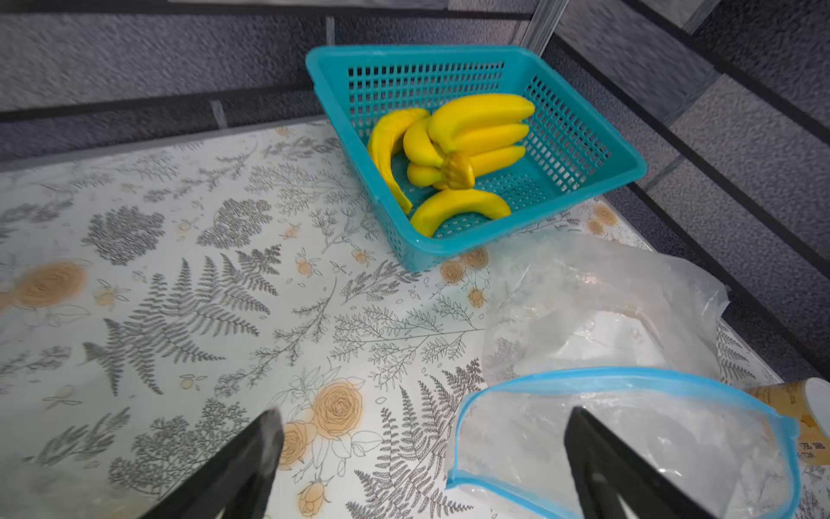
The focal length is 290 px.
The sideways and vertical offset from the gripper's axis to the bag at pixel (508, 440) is 3 inches to the right and 7 inches down.
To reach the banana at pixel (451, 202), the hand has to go right.
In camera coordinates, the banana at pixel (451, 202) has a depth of 14 inches.
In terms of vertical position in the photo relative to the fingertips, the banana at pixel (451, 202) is further up.
